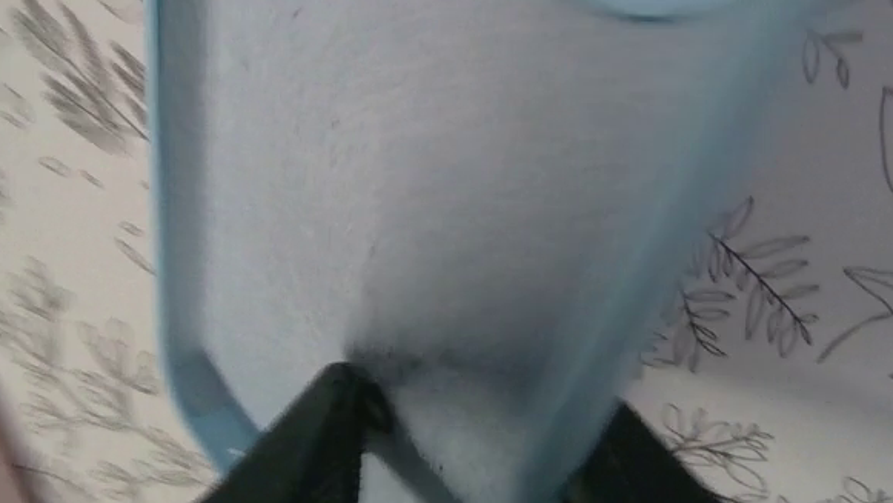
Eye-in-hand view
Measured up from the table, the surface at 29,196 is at 0cm.
